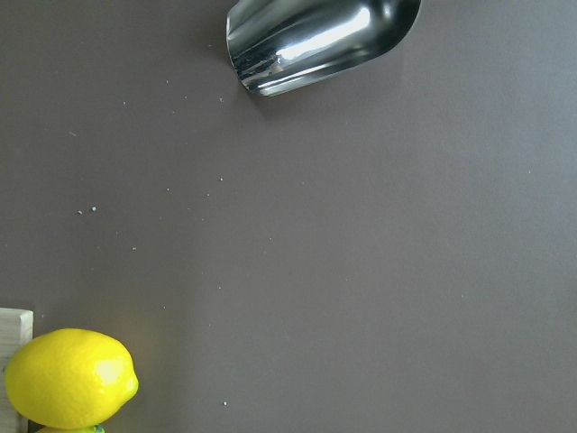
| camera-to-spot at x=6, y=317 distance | 32 cm |
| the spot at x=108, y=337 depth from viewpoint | 31 cm |
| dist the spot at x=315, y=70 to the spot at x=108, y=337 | 26 cm |
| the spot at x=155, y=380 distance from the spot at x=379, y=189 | 24 cm |
